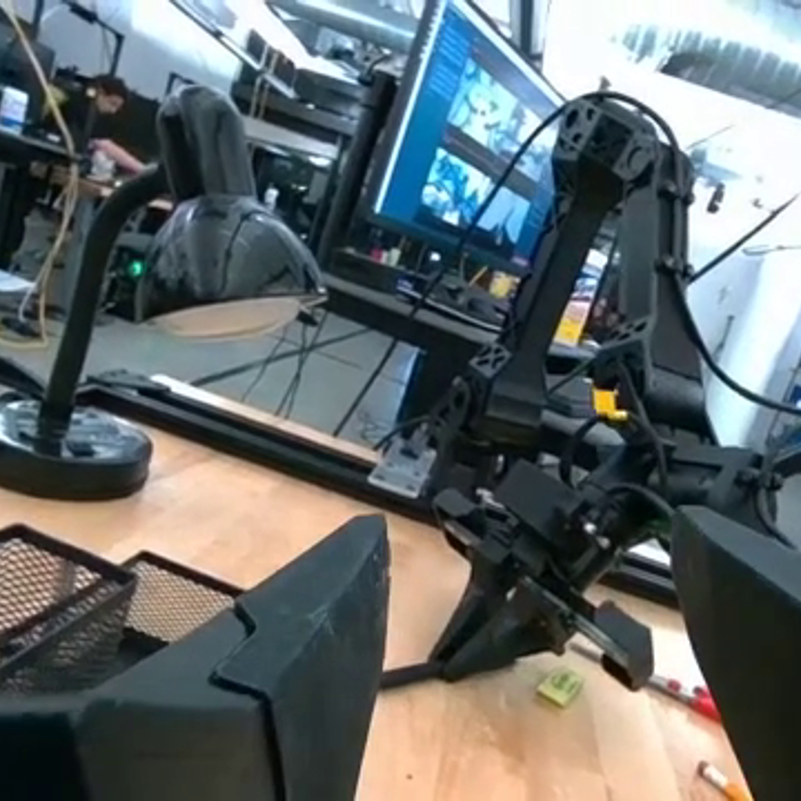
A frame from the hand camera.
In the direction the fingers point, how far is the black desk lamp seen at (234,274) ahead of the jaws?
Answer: approximately 36.3cm
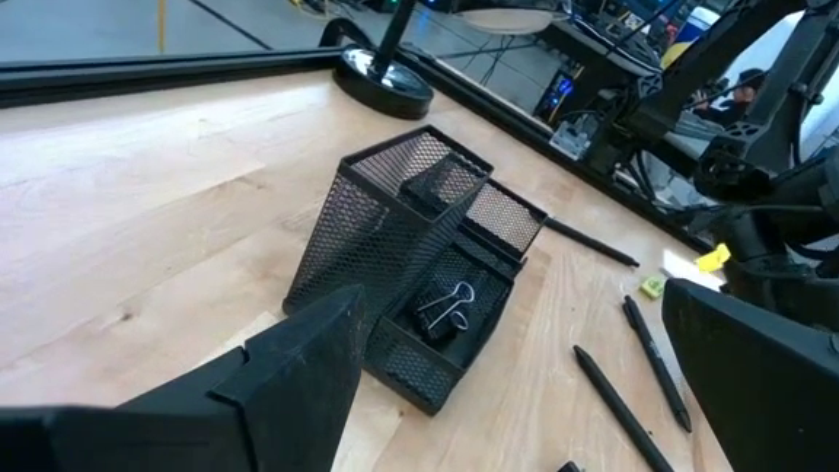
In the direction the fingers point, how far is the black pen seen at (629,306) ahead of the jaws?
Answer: approximately 29.2cm
